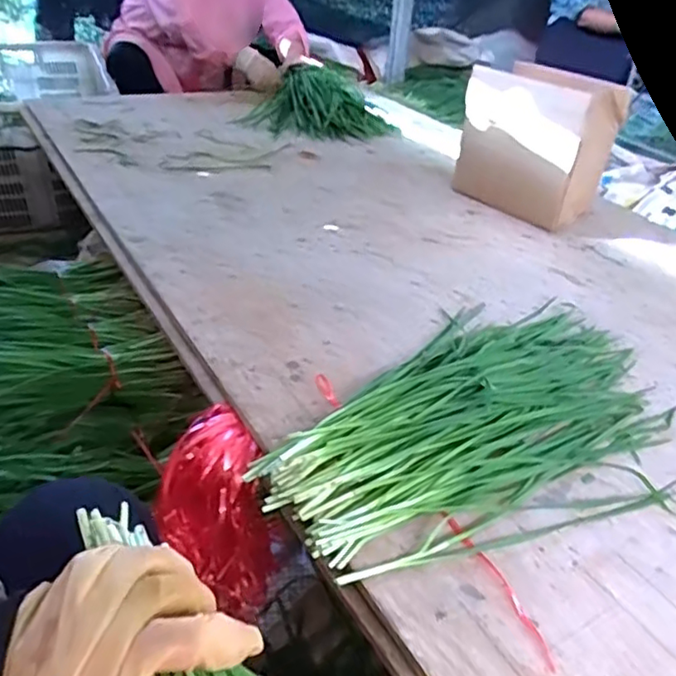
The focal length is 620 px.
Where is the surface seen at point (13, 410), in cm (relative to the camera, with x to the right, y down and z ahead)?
(-41.1, 9.2, 79.1)

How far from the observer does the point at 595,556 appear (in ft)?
1.679

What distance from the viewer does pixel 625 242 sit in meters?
1.053

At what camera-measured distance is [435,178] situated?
49.32 inches

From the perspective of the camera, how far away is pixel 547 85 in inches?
40.28

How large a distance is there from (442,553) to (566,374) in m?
0.294

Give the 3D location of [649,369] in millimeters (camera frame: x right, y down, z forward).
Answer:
(370, 37, 741)

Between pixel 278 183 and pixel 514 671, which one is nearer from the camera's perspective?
pixel 514 671

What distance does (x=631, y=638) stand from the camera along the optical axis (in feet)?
1.493

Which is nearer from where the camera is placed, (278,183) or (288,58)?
(278,183)

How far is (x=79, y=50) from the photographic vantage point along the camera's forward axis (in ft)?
6.320

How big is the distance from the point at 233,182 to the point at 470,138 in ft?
1.403

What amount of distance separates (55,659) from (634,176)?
6.144 feet

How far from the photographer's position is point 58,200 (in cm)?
167.4

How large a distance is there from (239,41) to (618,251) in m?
1.169

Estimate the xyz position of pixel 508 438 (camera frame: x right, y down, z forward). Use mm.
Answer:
(161, 95, 591)

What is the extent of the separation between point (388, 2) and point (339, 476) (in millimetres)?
2555

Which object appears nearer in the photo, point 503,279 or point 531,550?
point 531,550

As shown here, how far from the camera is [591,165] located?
104.3cm

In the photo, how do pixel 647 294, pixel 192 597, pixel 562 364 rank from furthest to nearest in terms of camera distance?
1. pixel 647 294
2. pixel 562 364
3. pixel 192 597

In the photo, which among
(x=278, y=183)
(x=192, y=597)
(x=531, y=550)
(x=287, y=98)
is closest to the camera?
(x=192, y=597)

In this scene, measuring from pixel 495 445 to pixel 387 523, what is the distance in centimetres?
14.2

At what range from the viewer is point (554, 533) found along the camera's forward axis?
52.7 cm
